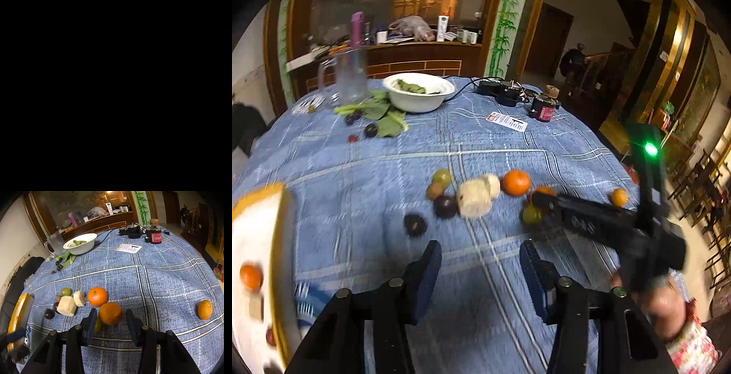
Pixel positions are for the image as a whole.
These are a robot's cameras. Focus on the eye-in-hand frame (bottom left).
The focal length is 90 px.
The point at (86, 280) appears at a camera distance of 0.202 metres.
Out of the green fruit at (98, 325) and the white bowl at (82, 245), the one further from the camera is the white bowl.
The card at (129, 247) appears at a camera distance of 0.264 metres.
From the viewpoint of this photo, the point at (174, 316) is 0.102 metres away.
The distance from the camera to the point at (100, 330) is 0.127 metres.
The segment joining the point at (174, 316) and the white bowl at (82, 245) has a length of 0.337 metres.
